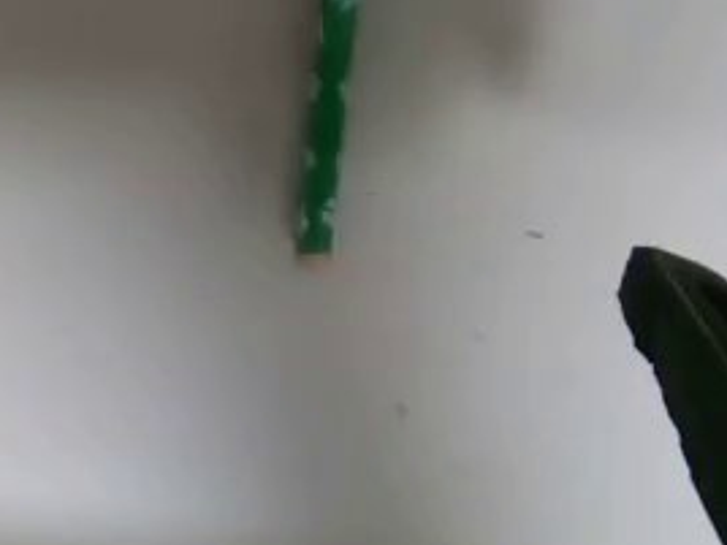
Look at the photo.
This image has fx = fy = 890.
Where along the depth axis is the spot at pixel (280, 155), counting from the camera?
0.187 m
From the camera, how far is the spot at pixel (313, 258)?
0.189 m
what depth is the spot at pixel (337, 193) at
0.188 m
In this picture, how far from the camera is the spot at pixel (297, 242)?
0.189 m
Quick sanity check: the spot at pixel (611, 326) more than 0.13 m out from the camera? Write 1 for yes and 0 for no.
1
